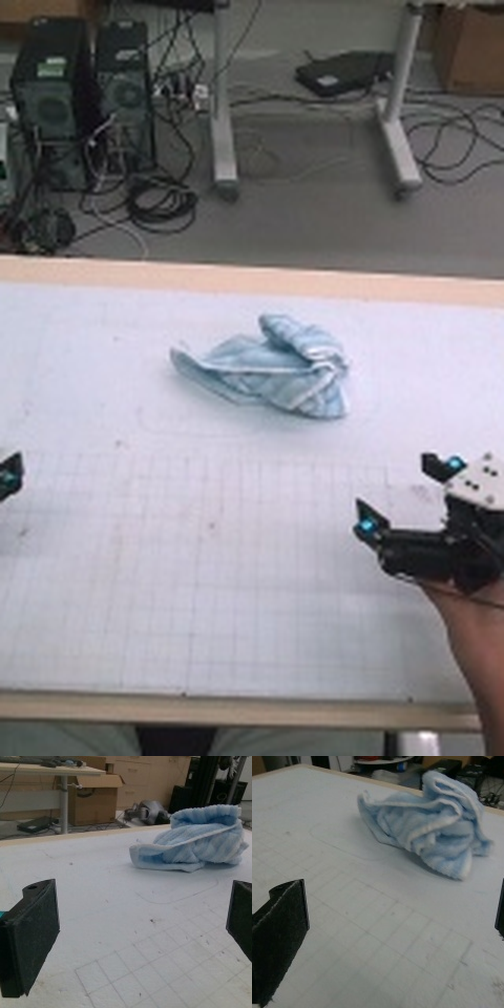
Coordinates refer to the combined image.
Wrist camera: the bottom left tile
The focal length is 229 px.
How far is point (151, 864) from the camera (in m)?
0.35
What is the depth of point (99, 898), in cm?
27.0
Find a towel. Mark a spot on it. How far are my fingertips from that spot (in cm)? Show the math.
Where the fingertips would meet: pixel (140, 897), depth ~ 11.4 cm
Towel: pixel (195, 839), depth ~ 33.7 cm
Ahead = object depth - fingertip depth = 33.7 - 11.4 = 22.3 cm
Right of the fingertips ~ 10.1 cm
Down from the fingertips ~ -7.0 cm
Straight-line distance = sqrt(ahead**2 + right**2 + down**2) = sqrt(22.3**2 + 10.1**2 + (-7.0)**2) = 25.5 cm
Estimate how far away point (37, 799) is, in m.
1.82
